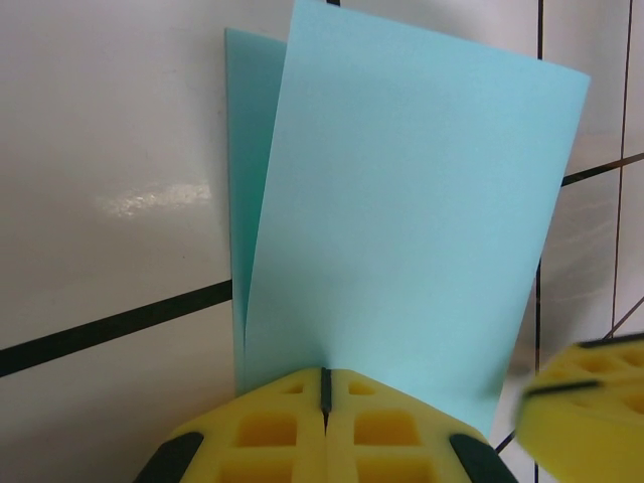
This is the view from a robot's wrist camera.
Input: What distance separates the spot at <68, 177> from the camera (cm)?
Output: 6.0
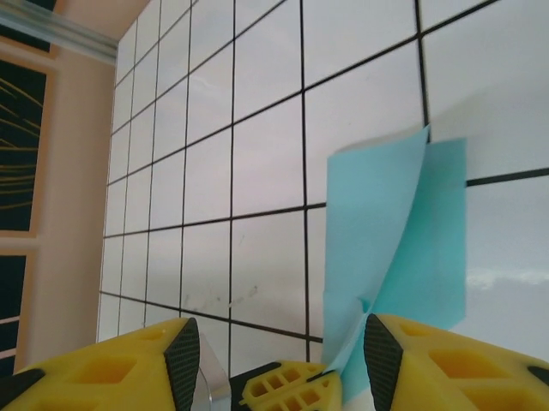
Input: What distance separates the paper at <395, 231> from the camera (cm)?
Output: 21.4
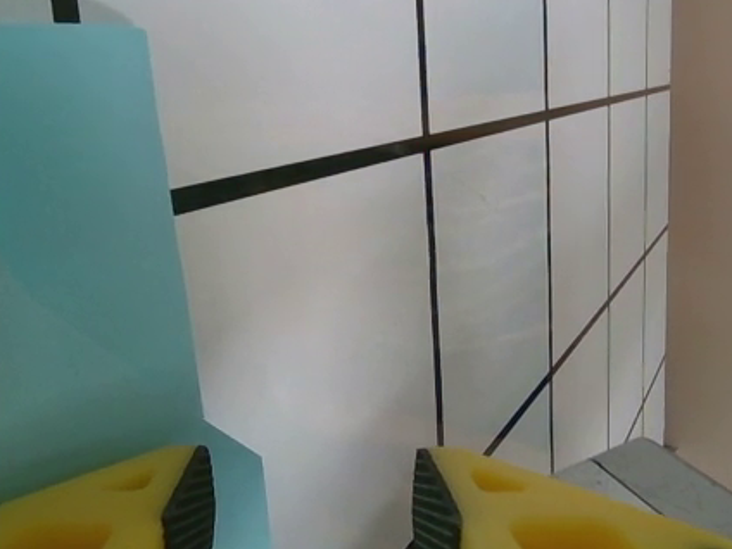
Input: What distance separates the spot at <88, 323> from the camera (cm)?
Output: 8.8
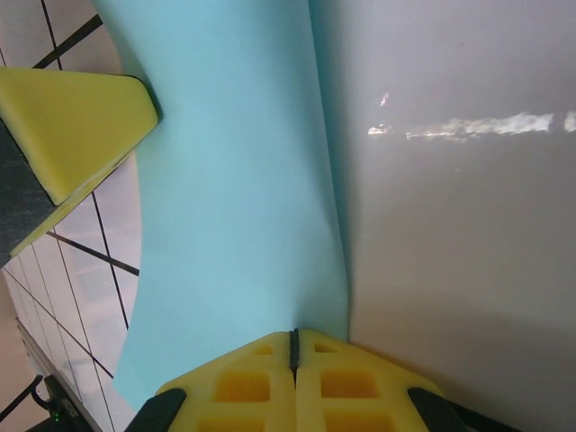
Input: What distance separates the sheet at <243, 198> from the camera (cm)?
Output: 9.2
